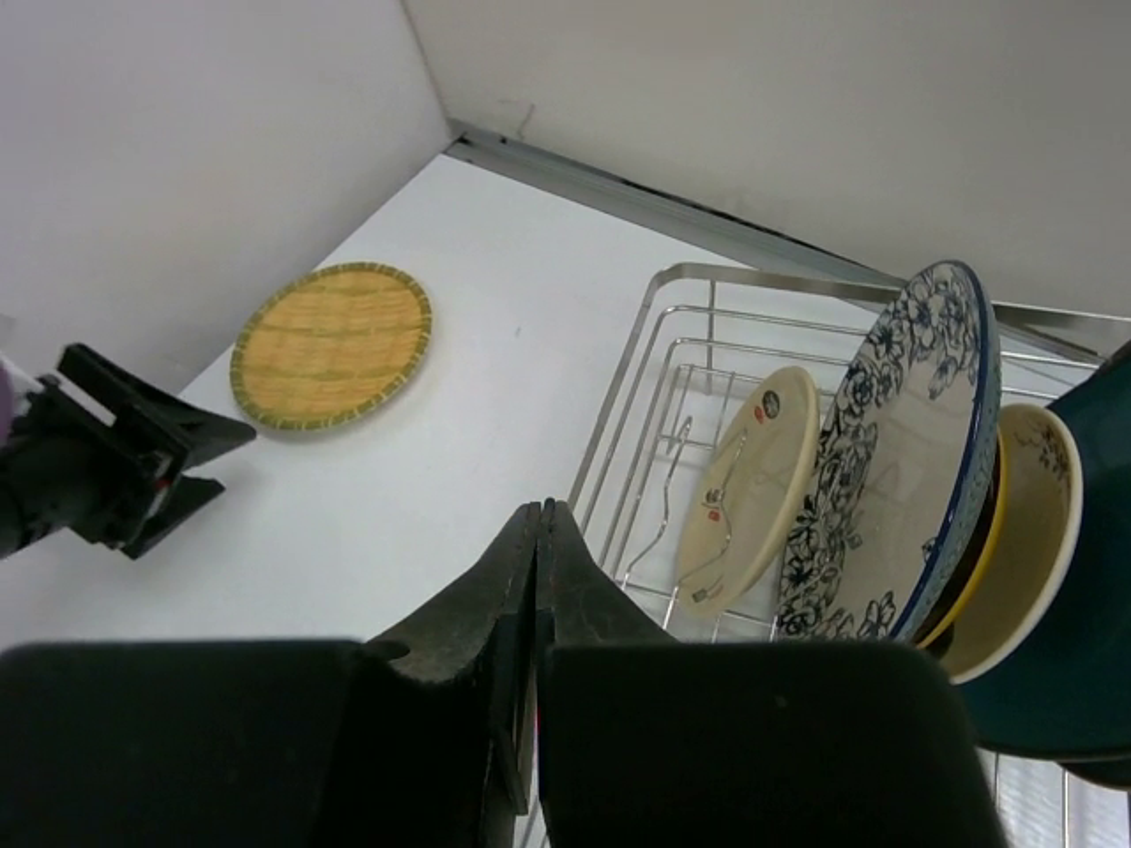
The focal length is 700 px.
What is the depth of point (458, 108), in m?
0.722
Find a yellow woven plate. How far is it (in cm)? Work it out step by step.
Pixel: (333, 347)
Edges: (239, 409), (422, 287)
Size in pixels = √((422 - 239)² + (409 - 287)²) = 220 px
True size ≈ 17.8 cm
Distance = focal length × true size / size in pixels = 700 × 17.8 / 220 = 56.6 cm
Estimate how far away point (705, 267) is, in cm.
43.7
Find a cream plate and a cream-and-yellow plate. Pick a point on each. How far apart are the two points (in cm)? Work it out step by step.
Cream plate: at (760, 483), depth ≈ 38.3 cm
Cream-and-yellow plate: at (1034, 532), depth ≈ 29.1 cm
Difference in the image plane ≈ 9.2 cm
Depth difference = 38.3 - 29.1 = 9.2 cm
Straight-line distance = √(difference in the image plane² + depth difference²) = √(9.2² + 9.2²) = 13.0 cm
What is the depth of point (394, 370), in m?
0.559
